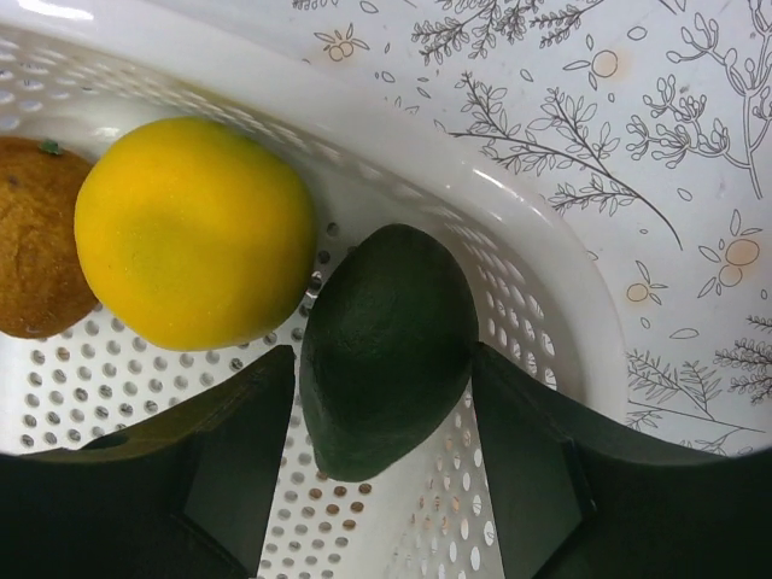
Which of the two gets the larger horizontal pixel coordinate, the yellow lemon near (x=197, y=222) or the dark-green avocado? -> the dark-green avocado
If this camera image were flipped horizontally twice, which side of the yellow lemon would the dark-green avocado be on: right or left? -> right
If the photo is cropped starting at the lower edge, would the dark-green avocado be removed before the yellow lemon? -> yes
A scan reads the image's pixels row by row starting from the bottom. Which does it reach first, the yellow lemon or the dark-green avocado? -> the dark-green avocado
